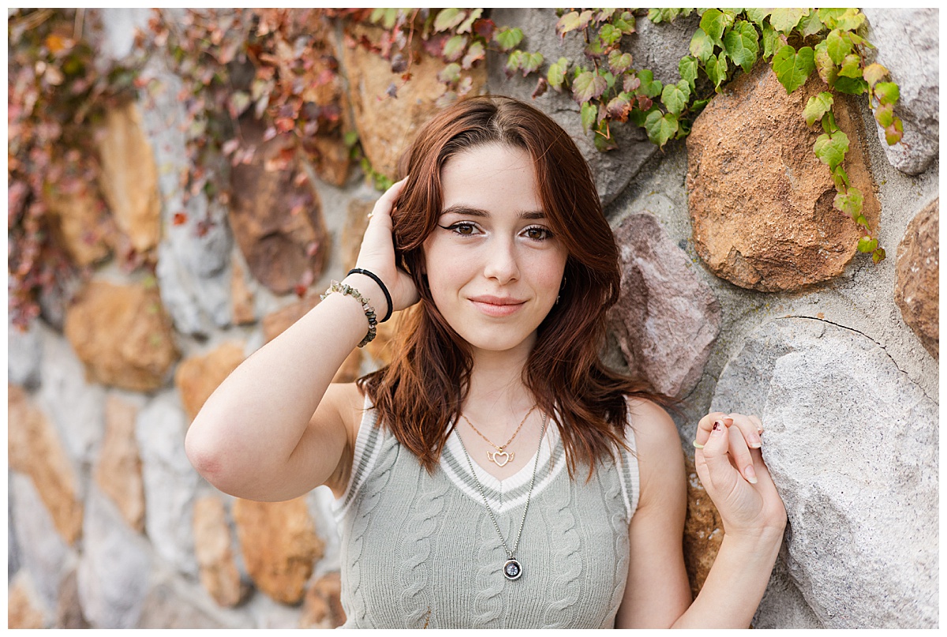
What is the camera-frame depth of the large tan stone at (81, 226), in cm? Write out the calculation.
Opposite edges: (68, 187), (99, 263)
Physical size across the view ≈ 29.5 cm
Size in pixels = √((99 - 68)² + (263 - 187)²) = 82 px
Focal length ≈ 690 px
Distance from the camera = focal length × physical size / size in pixels = 690 × 29.5 / 82 = 248.2 cm
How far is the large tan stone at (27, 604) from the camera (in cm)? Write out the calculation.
Opposite edges: (20, 577), (20, 628)
Physical size across the view ≈ 21.6 cm
Size in pixels = 628 - 577 = 51 px
Distance from the camera = focal length × physical size / size in pixels = 690 × 21.6 / 51 = 292.2 cm
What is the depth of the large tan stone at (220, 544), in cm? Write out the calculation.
Opposite edges: (199, 497), (232, 607)
Physical size across the view ≈ 38.4 cm
Size in pixels = √((232 - 199)² + (607 - 497)²) = 115 px
Distance from the camera = focal length × physical size / size in pixels = 690 × 38.4 / 115 = 230.4 cm
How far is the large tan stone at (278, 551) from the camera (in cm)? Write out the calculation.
Opposite edges: (292, 499), (292, 605)
Physical size across the view ≈ 32.4 cm
Size in pixels = 605 - 499 = 106 px
Distance from the camera = focal length × physical size / size in pixels = 690 × 32.4 / 106 = 210.9 cm
